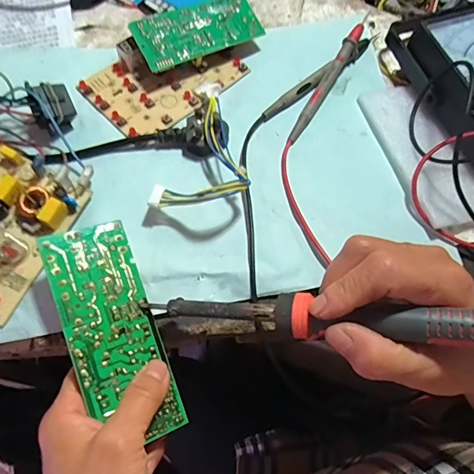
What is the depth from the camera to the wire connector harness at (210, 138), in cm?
32.4
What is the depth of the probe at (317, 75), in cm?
36.5
